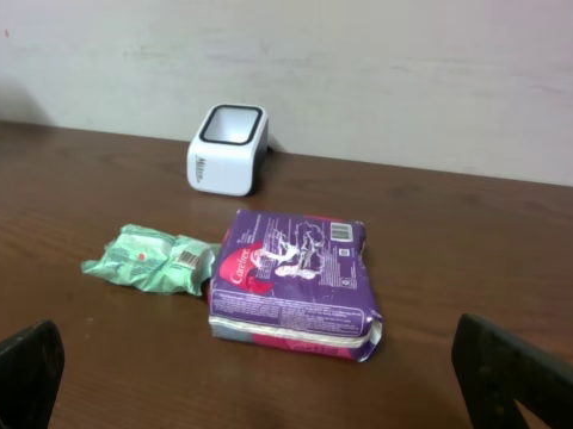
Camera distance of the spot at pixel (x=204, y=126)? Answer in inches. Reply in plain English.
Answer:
The spot at pixel (x=204, y=126) sits about 19.8 inches away.
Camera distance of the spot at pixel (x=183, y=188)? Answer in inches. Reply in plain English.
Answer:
The spot at pixel (x=183, y=188) sits about 20.2 inches away.
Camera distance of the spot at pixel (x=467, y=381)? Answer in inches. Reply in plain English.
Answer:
The spot at pixel (x=467, y=381) sits about 3.8 inches away.
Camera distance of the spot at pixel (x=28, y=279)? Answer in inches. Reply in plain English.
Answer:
The spot at pixel (x=28, y=279) sits about 13.6 inches away.
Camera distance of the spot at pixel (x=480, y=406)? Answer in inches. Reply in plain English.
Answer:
The spot at pixel (x=480, y=406) sits about 3.6 inches away.
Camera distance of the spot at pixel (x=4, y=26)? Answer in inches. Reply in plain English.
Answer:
The spot at pixel (x=4, y=26) sits about 24.8 inches away.
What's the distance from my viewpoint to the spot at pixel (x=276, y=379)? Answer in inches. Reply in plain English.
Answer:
Around 10.8 inches.
